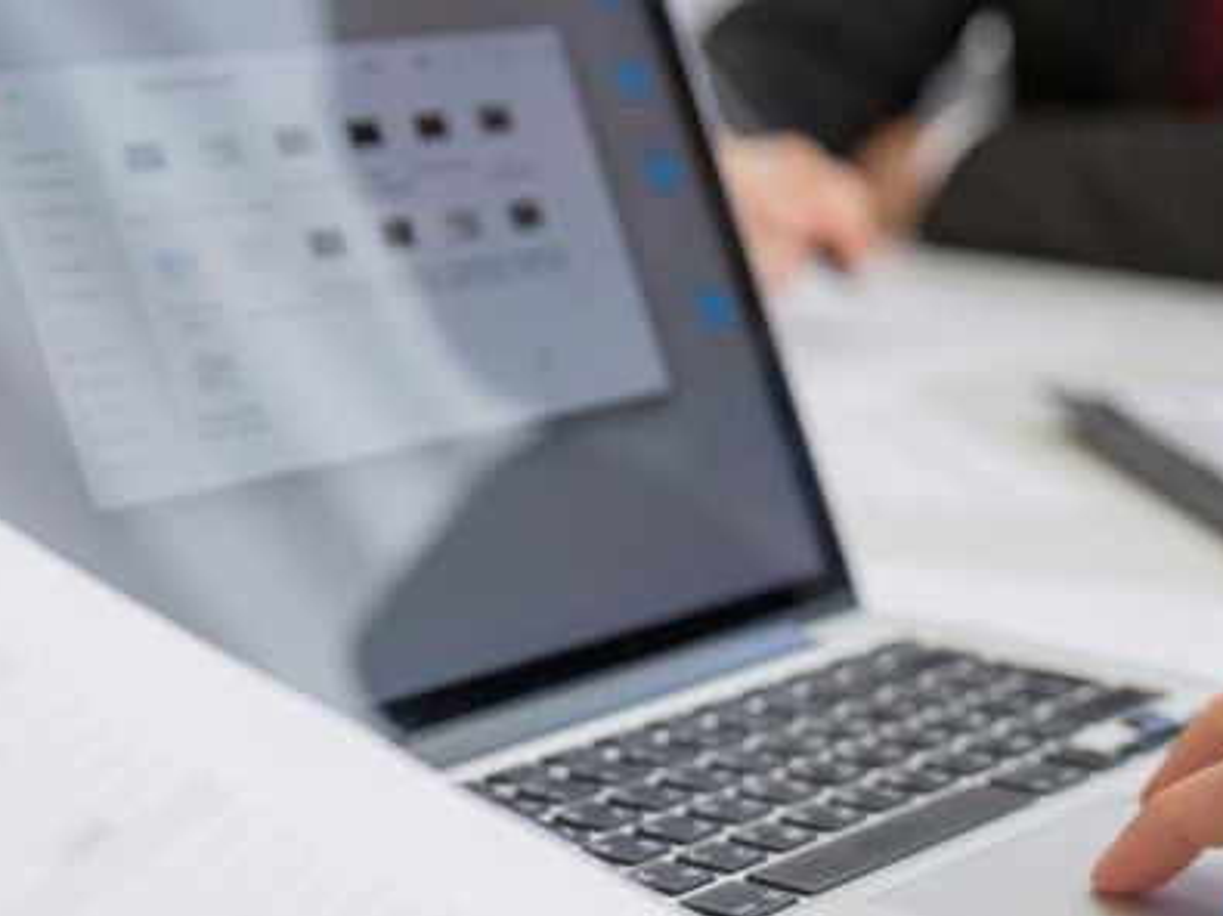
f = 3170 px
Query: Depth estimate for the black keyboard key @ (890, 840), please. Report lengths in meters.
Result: 0.770m
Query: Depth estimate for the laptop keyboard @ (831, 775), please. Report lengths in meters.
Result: 0.803m
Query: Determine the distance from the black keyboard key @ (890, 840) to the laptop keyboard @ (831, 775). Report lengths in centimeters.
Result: 3.8cm
